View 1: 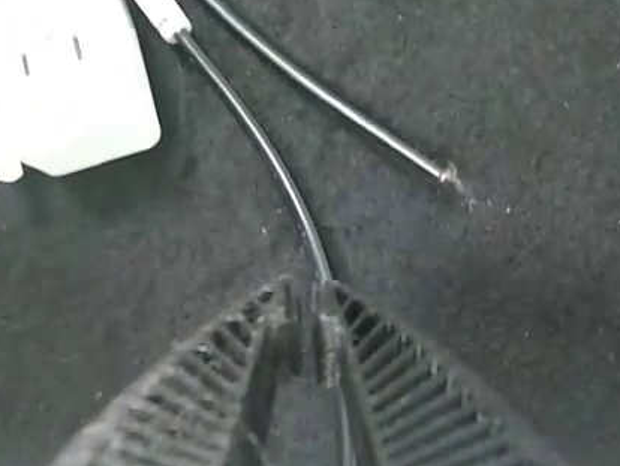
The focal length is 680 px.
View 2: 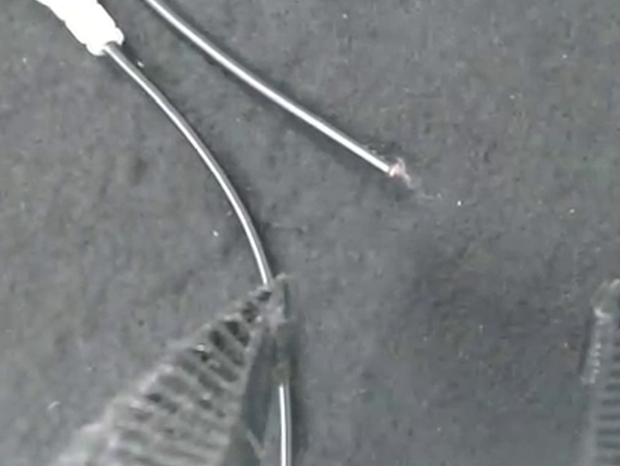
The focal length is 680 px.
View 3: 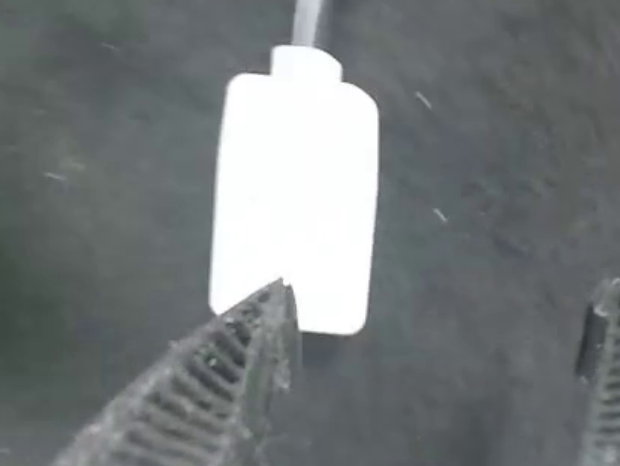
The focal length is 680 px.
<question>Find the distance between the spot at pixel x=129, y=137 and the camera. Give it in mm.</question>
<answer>About 155 mm.</answer>
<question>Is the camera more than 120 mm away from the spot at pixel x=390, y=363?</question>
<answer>Yes.</answer>
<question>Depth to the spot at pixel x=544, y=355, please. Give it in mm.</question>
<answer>About 159 mm.</answer>
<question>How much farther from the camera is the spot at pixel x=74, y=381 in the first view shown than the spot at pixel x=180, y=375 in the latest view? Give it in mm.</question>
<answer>68 mm.</answer>
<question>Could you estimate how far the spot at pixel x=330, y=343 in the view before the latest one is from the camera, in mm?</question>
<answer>About 162 mm.</answer>
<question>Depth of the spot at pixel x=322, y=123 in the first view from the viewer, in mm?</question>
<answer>About 166 mm.</answer>
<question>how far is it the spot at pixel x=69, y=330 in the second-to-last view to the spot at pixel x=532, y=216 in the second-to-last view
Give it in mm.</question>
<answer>About 114 mm.</answer>
